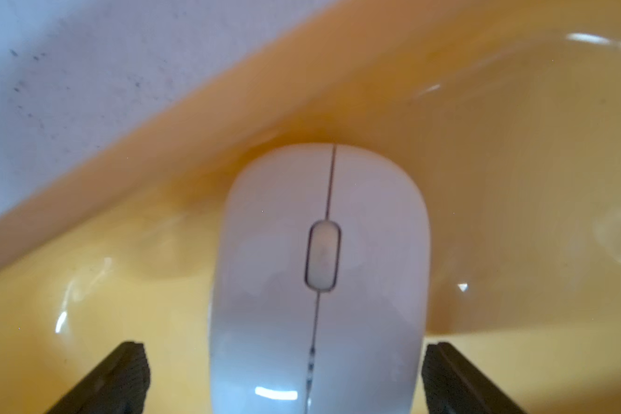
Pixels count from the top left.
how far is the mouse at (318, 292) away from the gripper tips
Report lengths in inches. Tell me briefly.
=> From the fingertips, the distance to the mouse at (318, 292) comes to 1.2 in.
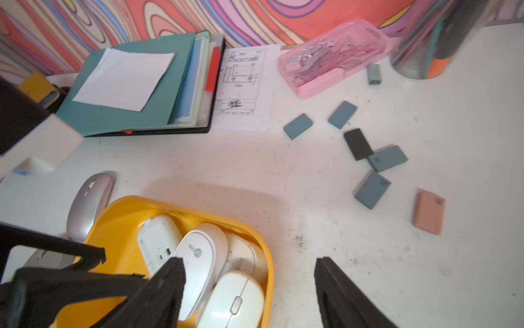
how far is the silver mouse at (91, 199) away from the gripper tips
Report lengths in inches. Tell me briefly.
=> From the fingertips, the distance to the silver mouse at (91, 199) comes to 14.1 in.
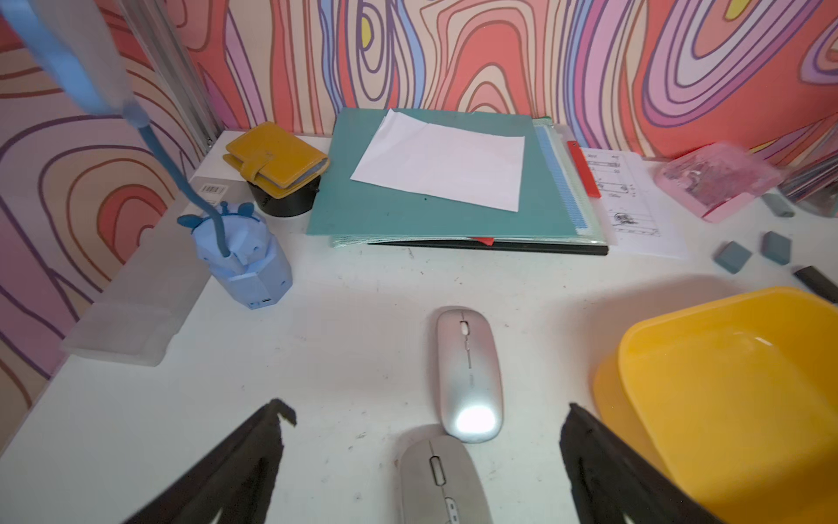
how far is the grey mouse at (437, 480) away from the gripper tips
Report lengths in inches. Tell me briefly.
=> From the fingertips, the distance to the grey mouse at (437, 480) comes to 5.9 in.
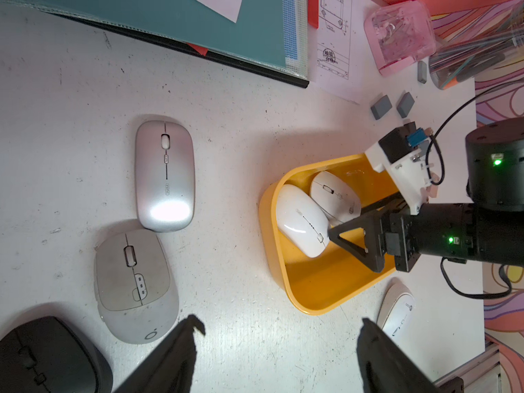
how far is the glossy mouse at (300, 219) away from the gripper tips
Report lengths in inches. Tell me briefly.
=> From the fingertips, the distance to the glossy mouse at (300, 219) comes to 8.3 in.
